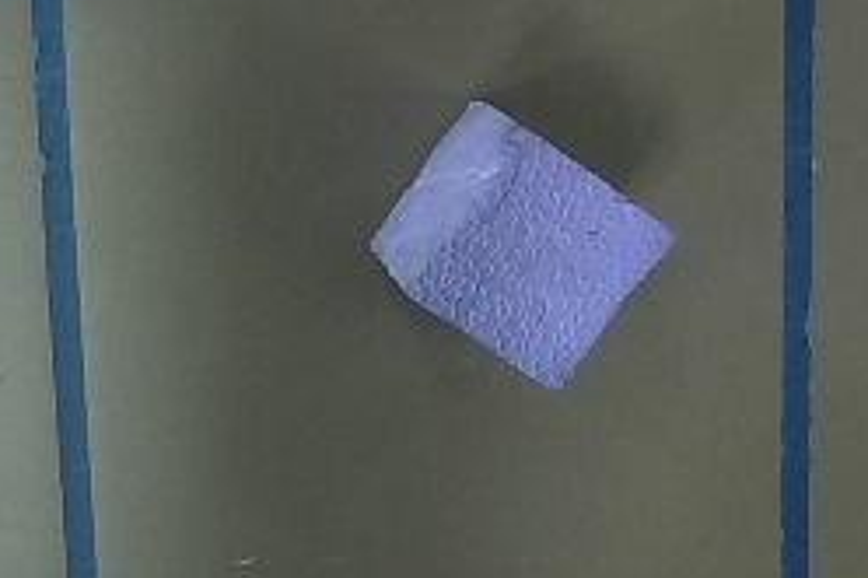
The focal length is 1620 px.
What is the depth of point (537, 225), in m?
0.463
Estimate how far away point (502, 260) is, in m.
0.463
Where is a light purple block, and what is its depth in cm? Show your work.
Location: (505, 239)
Endpoints: (418, 178), (615, 312)
Size in pixels = √((615 - 418)² + (312 - 178)²) = 238 px
Physical size ≈ 7.3 cm
Distance = focal length × physical size / size in pixels = 1620 × 7.3 / 238 = 49.7 cm
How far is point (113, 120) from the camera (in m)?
0.515
